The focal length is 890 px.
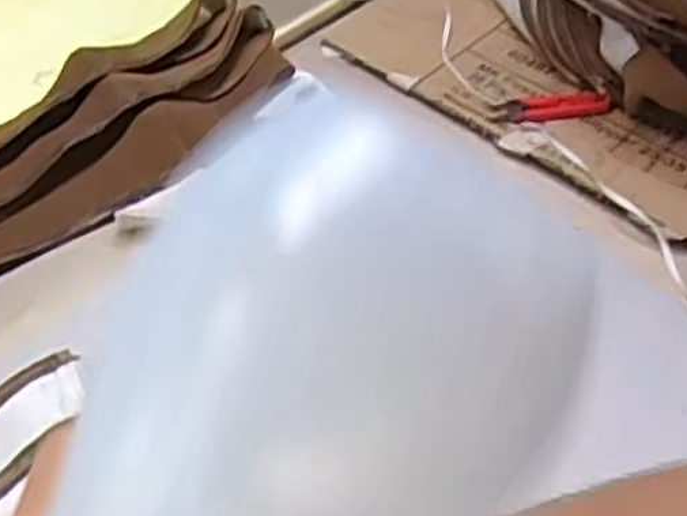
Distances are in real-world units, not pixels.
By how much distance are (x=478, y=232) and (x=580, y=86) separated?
6.94 inches

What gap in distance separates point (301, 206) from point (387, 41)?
0.638ft

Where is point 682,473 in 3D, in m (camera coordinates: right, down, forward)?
(0.132, 0.082, 0.361)

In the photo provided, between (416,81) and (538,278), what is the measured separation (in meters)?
0.211

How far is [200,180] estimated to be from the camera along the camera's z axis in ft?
2.185

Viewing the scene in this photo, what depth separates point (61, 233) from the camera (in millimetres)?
637

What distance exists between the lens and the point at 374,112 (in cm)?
70.7

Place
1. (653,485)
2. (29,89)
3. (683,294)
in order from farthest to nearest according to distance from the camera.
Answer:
(29,89)
(683,294)
(653,485)

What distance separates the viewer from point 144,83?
0.682m

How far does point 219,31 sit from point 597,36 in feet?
1.006

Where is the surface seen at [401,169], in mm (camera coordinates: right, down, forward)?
(44, -67, 663)

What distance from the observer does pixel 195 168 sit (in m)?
0.678

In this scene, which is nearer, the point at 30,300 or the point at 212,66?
the point at 30,300

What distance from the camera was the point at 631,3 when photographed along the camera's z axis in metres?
0.620

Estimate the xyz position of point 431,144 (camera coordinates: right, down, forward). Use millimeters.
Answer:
(68, -88, 680)

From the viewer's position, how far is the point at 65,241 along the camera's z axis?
0.639 m

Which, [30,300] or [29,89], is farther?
[29,89]

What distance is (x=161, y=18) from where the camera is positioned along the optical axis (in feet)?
2.646

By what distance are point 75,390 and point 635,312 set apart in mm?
357

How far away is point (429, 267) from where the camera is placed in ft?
2.012

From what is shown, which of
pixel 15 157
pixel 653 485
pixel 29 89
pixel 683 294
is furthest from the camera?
pixel 29 89

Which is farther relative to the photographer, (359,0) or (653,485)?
(359,0)

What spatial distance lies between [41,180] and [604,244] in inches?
15.95
